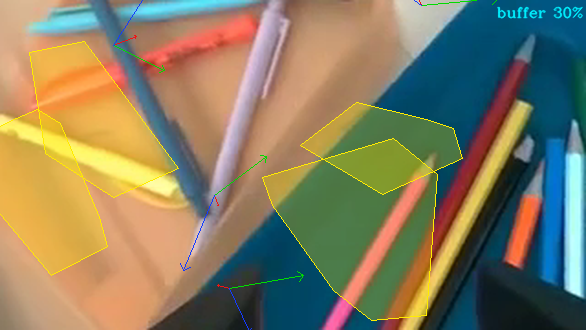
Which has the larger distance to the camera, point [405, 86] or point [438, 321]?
point [438, 321]
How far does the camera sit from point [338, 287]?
274 mm
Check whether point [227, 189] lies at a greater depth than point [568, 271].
yes
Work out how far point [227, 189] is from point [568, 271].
157 mm
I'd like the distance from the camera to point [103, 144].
324 mm
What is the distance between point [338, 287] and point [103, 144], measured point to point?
149 mm
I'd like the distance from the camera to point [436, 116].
249 mm
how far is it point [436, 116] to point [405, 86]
48 mm
